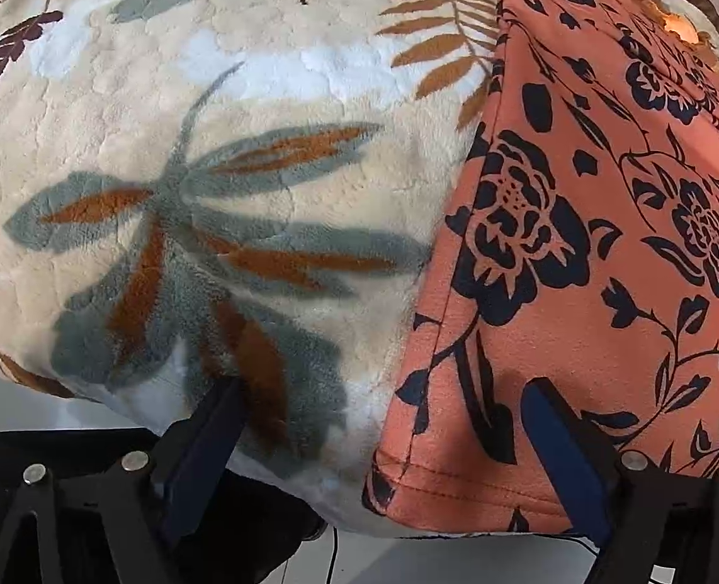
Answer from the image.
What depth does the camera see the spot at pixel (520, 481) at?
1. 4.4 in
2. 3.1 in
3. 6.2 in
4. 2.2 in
1.
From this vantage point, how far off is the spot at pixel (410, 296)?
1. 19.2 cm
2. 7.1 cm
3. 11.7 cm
3.
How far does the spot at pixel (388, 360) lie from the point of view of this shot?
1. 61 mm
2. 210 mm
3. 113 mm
3.
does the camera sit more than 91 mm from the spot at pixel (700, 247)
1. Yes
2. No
1.
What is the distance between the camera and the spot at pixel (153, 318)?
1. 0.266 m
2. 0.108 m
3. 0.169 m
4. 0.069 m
2.
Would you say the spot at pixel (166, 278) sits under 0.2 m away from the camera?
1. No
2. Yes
2.
